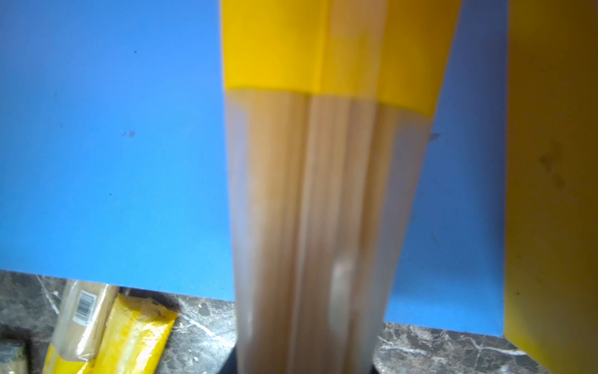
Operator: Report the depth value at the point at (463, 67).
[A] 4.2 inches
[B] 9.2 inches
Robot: [A] 4.2 inches
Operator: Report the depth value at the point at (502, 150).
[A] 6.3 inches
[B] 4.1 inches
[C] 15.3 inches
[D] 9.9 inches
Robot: [B] 4.1 inches
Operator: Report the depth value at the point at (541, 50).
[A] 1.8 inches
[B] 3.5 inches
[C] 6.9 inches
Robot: [B] 3.5 inches
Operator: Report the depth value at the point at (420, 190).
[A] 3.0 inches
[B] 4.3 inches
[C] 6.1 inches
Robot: [B] 4.3 inches
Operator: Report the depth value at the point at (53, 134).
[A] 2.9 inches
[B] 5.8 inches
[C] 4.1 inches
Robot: [B] 5.8 inches
